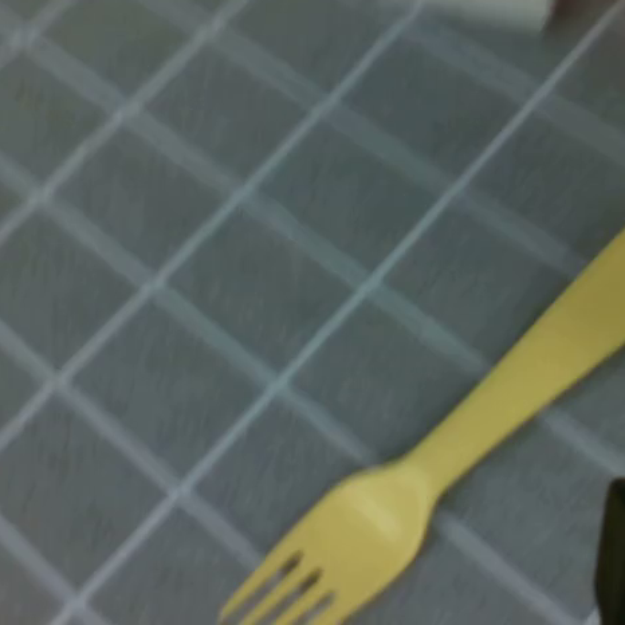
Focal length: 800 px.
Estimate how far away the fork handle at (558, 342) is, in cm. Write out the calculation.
Real size ≈ 1.7 cm
Edges: (538, 320), (586, 373)
Size in the image = sqrt((586 - 538)^2 + (373 - 320)^2) = 72 px
Depth = focal length * real size / size in the image = 800 * 1.7 / 72 = 18.9 cm
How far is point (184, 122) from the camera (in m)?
0.240
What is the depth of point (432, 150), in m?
0.229
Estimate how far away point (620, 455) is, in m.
0.197
